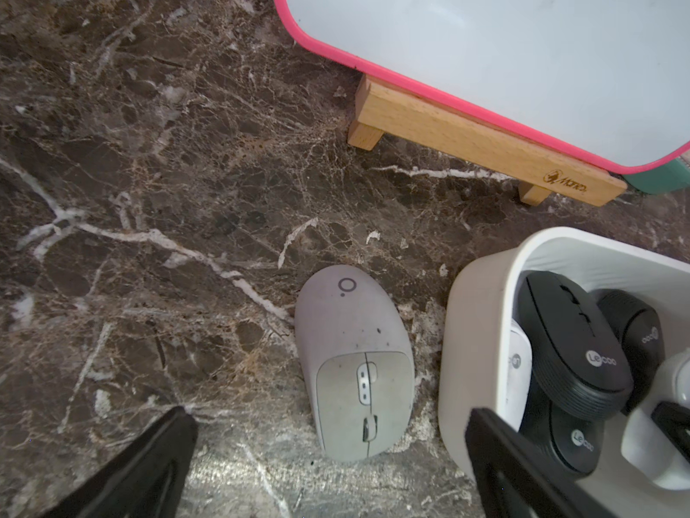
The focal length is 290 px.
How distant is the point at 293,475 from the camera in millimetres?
173

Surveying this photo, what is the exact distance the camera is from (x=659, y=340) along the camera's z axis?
0.241 m

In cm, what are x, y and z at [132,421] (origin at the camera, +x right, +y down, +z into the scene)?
(-11.4, 8.1, 15.0)

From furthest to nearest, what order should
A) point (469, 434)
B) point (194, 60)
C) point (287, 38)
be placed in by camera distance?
1. point (287, 38)
2. point (194, 60)
3. point (469, 434)

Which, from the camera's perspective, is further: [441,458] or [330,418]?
[441,458]

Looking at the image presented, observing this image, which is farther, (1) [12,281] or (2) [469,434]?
(1) [12,281]

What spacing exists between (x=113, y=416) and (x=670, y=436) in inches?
12.89

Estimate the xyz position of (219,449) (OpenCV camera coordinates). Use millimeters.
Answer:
(-72, 101, 162)

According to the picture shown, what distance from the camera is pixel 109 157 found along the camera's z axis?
15.9 cm

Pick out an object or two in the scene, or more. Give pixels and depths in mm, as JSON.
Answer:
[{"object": "grey mouse", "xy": [356, 358], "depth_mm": 155}]

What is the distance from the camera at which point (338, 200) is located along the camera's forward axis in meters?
0.201

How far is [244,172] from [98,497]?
0.527 ft

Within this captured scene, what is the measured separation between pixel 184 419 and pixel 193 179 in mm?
135

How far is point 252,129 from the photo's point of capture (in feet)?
0.614

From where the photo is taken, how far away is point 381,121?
0.162 meters

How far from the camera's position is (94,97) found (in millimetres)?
160

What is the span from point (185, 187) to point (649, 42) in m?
0.256

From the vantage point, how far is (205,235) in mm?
171
